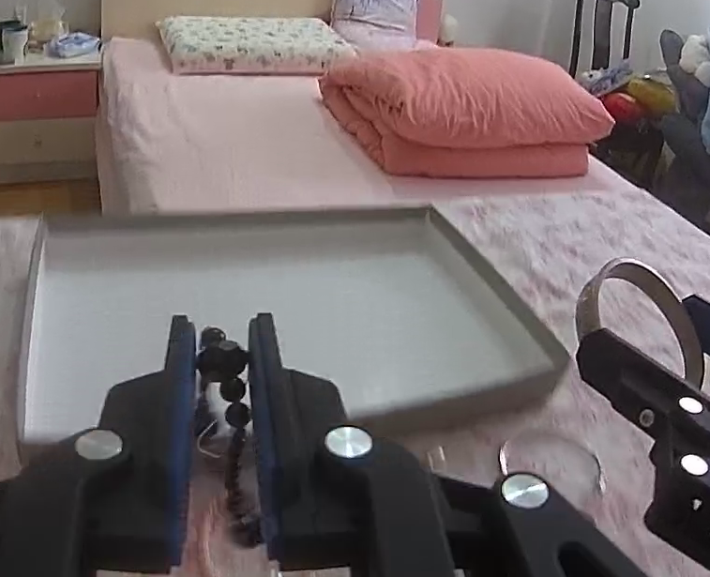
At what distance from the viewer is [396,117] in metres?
1.30

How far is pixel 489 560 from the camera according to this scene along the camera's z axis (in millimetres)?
69

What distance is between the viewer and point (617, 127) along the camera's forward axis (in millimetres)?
2294

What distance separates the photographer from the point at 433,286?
45.9cm

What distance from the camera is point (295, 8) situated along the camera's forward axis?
213.1 cm

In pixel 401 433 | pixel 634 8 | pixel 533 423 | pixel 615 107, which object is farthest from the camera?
pixel 634 8

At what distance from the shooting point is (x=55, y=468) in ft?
0.21

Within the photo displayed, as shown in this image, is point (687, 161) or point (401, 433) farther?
point (687, 161)

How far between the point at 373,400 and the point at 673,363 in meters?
0.27

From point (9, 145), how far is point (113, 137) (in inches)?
25.20

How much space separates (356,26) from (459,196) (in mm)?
1156

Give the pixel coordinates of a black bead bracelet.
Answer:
(229,396)

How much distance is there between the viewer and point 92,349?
327 millimetres

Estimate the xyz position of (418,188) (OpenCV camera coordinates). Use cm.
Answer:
(15.2, -22.8, 132.9)

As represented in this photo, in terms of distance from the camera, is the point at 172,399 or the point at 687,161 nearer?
the point at 172,399

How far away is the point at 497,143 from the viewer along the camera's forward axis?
135.5 centimetres

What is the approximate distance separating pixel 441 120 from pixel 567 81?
0.49m

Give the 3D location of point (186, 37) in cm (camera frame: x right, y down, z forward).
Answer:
(-54.5, -83.5, 172.9)
